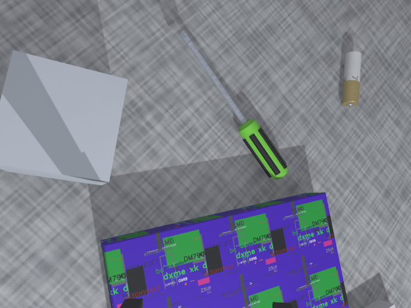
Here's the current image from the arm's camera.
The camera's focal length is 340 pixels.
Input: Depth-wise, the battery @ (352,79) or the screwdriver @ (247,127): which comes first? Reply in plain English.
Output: The screwdriver, it seems.
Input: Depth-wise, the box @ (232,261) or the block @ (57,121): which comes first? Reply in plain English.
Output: The block, it seems.
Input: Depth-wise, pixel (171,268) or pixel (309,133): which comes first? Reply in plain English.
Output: Pixel (171,268), it seems.
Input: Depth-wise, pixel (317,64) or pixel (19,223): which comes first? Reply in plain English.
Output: Pixel (19,223), it seems.
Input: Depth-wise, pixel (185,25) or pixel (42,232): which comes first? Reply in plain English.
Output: Pixel (42,232), it seems.
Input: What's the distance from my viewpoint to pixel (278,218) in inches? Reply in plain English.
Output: The camera is 9.8 inches from pixel (278,218).
